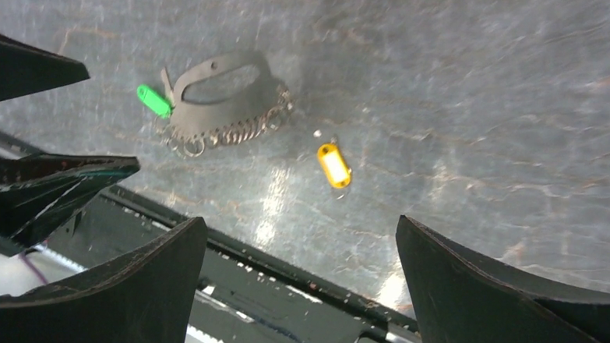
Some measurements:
the green-tagged key at (151, 98) forward distance from tips along the approach axis	25.3 centimetres.
the green-tagged key at (151, 98) horizontal side vs hand	Left.
L/R of the yellow-tagged key at (336, 170) w.r.t. gripper	Right.
remaining stroke from fingertips to the yellow-tagged key at (336, 170)	15.1 centimetres.
